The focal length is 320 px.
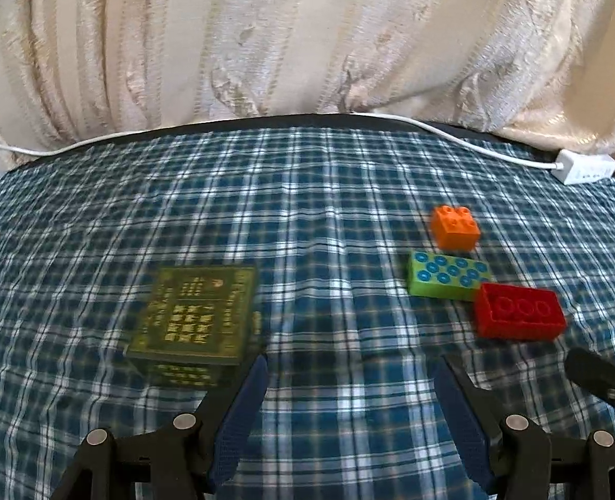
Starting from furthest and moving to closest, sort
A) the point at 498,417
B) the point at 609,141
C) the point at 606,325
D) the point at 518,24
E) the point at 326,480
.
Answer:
the point at 609,141, the point at 518,24, the point at 606,325, the point at 326,480, the point at 498,417

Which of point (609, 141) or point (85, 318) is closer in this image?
point (85, 318)

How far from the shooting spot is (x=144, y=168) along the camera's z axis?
33.0 cm

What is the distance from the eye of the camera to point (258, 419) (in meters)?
0.144

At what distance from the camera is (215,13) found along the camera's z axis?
0.966 ft

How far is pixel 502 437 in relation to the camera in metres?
0.061

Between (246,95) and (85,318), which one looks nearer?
(85,318)

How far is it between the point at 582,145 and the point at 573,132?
30 millimetres

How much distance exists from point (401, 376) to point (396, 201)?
0.546 feet

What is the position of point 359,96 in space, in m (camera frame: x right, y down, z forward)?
(0.064, -0.208, 0.394)

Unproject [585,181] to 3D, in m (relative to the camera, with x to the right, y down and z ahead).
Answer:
(0.417, -0.116, 0.346)

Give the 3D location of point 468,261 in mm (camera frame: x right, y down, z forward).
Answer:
(114, 7, 208)

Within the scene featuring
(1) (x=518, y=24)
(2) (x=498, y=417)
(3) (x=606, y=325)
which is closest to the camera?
(2) (x=498, y=417)

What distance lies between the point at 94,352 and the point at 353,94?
0.405m

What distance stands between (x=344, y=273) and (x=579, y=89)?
19.00 inches

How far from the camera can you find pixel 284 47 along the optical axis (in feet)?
1.132

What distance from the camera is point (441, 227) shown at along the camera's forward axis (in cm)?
23.1

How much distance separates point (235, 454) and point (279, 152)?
31.5cm

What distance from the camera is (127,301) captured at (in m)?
0.201

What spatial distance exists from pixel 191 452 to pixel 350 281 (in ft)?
0.532

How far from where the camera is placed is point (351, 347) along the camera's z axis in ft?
0.580

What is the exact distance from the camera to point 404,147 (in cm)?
36.1

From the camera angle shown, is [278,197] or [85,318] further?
[278,197]
